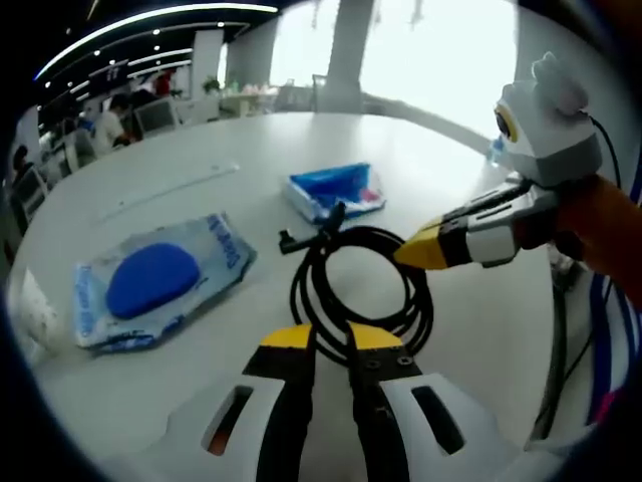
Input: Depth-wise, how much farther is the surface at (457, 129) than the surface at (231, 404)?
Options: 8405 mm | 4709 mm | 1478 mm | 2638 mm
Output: 1478 mm
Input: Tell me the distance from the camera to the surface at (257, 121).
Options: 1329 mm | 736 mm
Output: 736 mm
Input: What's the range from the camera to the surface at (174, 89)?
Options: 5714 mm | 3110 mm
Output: 3110 mm
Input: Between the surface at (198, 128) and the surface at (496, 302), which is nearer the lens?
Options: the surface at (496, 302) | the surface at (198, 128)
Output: the surface at (496, 302)
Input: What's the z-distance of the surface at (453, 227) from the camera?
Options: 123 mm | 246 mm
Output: 123 mm
